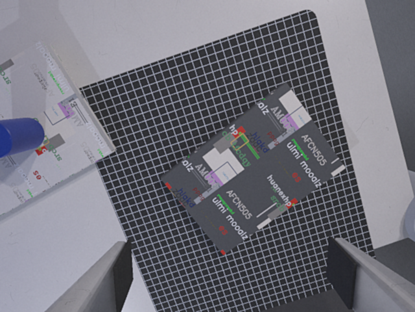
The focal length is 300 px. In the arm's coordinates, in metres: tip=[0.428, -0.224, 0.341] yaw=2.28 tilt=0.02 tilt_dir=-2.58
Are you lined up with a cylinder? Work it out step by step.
Cylinder: pixel (19, 135)
Going straight down, the gripper lands at: (210, 150)
Gap right in the picture: about -0.193 m
Gap up in the picture: about 0.026 m
Picture right, in the arm's axes = (cos(yaw), sin(yaw)) = (cos(2.28), sin(2.28)) = (-0.651, 0.759)
Picture up, in the arm's axes = (-sin(yaw), cos(yaw)) = (-0.759, -0.651)
Move = gap right * picture right + gap up * picture up = -0.193 * (-0.651, 0.759) + 0.026 * (-0.759, -0.651) = (0.106, -0.163) m
Goal = tip + move = (0.428, -0.224) + (0.106, -0.163) = (0.534, -0.387) m
Length of the move = sqrt(0.106^2 + (-0.163)^2) = 0.194 m
Lined up (within 0.02 m)? 0.194 >= 0.02, so no
